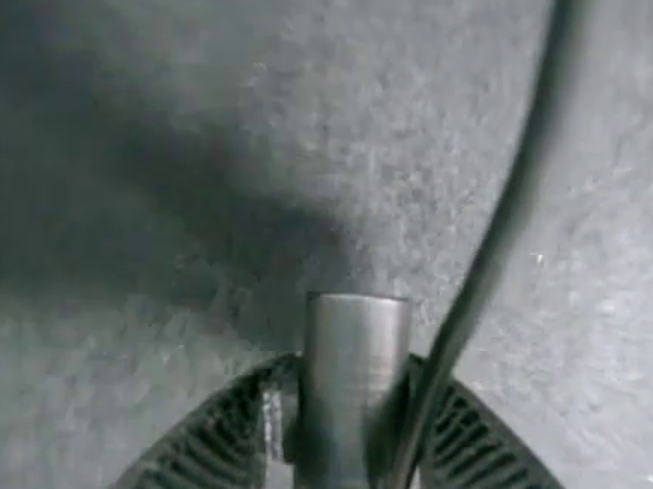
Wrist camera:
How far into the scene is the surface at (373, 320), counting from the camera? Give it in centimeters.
In camera coordinates, the surface at (373, 320) has a depth of 11.0 cm.
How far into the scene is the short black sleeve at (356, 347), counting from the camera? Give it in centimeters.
In camera coordinates, the short black sleeve at (356, 347) has a depth of 10.9 cm.
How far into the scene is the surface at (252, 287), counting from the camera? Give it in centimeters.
In camera coordinates, the surface at (252, 287) has a depth of 14.4 cm.
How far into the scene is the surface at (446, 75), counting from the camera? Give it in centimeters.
In camera coordinates, the surface at (446, 75) has a depth of 13.2 cm.
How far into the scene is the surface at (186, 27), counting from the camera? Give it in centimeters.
In camera coordinates, the surface at (186, 27) has a depth of 13.4 cm.
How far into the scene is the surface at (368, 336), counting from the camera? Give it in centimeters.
In camera coordinates, the surface at (368, 336) has a depth of 11.0 cm.
